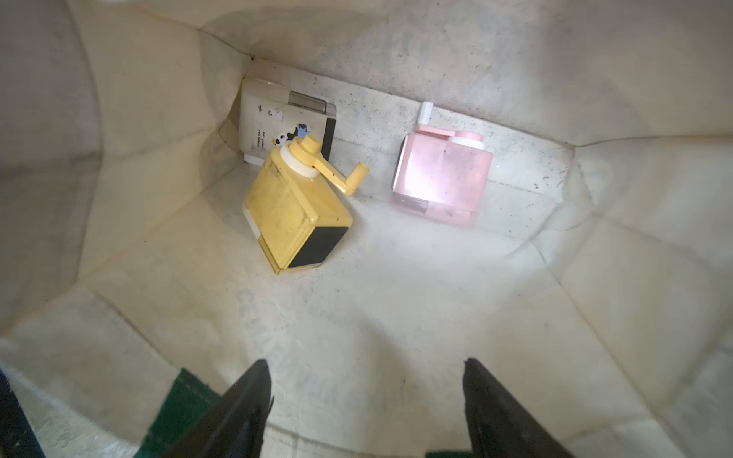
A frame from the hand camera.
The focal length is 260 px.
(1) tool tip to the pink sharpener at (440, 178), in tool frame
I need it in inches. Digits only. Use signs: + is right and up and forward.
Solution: [2.5, 0.9, 6.1]
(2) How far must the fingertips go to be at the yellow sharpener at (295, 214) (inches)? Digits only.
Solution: 4.6
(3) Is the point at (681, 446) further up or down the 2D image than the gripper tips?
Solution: down
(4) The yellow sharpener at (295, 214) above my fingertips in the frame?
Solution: yes
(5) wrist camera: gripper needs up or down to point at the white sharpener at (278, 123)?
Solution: up
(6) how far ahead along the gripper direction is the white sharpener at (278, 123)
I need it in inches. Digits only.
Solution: 7.1
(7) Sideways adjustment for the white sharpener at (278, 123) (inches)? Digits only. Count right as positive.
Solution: -3.1
